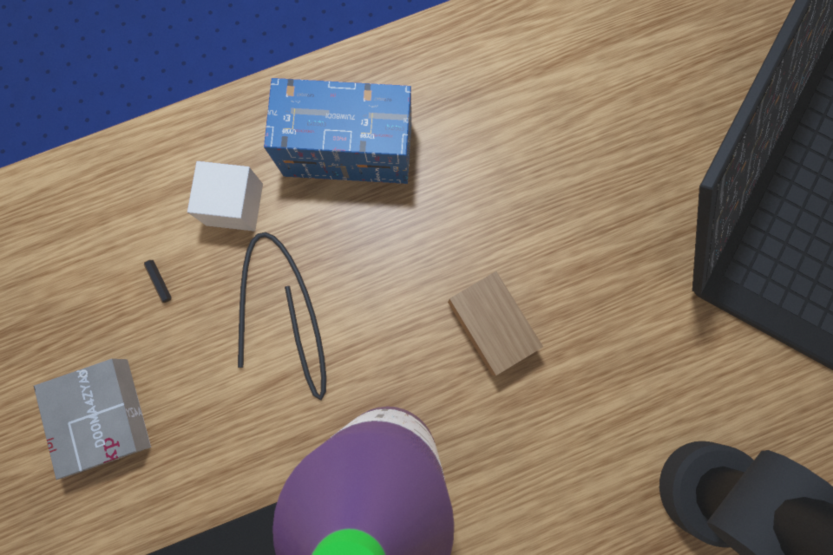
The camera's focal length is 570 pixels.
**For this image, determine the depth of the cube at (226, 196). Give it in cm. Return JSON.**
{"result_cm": 49.8}

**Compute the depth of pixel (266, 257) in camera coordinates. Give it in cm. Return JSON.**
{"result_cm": 53.7}

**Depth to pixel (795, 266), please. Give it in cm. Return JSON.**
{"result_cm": 52.2}

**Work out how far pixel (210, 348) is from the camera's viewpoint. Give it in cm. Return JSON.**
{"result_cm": 52.3}

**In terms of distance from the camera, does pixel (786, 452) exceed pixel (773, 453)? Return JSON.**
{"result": true}

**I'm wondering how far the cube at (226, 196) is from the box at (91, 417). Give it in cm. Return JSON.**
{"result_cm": 21.8}

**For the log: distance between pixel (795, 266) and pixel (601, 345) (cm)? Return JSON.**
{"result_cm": 19.0}

